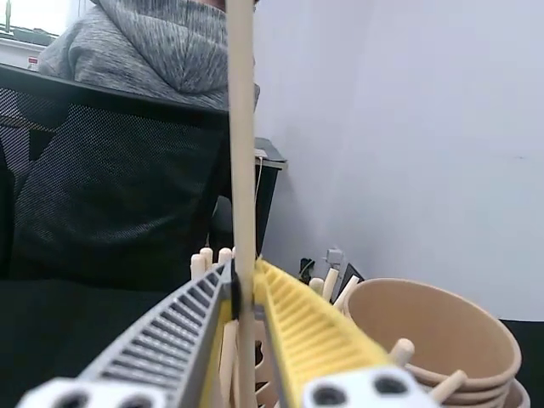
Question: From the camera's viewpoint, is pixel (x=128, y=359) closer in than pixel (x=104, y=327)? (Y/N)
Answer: Y

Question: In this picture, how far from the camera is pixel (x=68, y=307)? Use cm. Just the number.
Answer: 36.3

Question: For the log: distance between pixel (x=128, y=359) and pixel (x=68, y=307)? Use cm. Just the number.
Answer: 32.8

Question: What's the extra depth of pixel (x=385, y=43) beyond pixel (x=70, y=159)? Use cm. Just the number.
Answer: 66.8

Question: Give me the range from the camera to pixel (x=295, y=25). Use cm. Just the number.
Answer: 154.9

